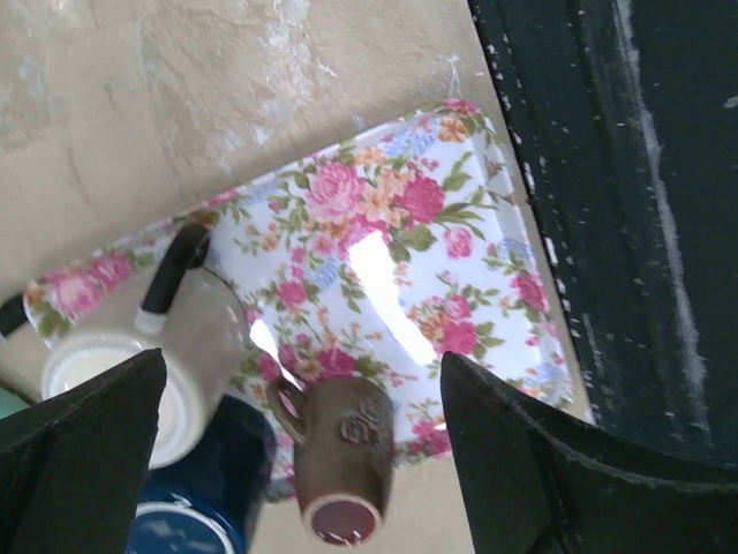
To crop the dark blue mug at <197, 513> out of this picture while leaving the small brown mug at <337, 416> in, which edge, left or right, should the crop come from?
left

Suppose the robot is aiming for the small brown mug at <337, 416> but is positioned above the dark blue mug at <197, 513> by mistake. To fix this, should it move left or right?
right

